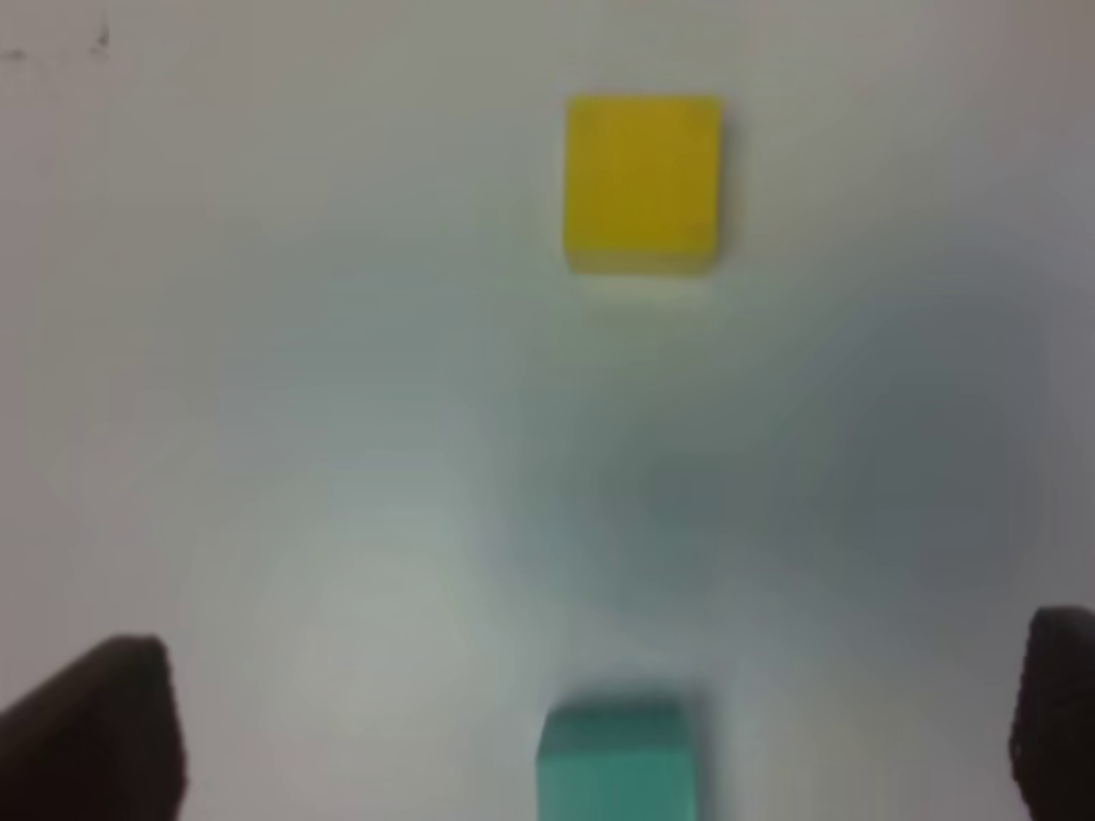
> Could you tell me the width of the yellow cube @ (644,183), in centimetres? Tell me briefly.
It's about 4.1 centimetres across.
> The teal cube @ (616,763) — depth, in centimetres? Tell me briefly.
26.5 centimetres, roughly.
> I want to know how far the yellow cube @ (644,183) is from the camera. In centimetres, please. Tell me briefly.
The depth is 27.3 centimetres.
